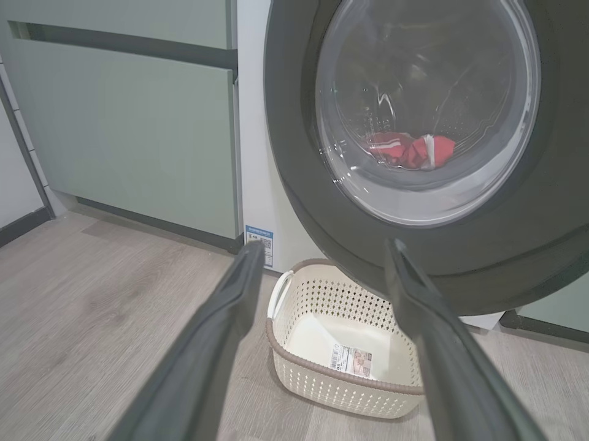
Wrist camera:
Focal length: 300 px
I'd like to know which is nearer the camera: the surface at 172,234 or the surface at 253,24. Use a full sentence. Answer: Measured from the camera, the closer of the surface at 172,234 and the surface at 253,24 is the surface at 253,24.
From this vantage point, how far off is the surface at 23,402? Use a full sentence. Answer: From the viewpoint of this photo, the surface at 23,402 is 0.538 m away.
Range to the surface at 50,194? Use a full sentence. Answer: In this image, the depth of the surface at 50,194 is roughly 0.963 m.
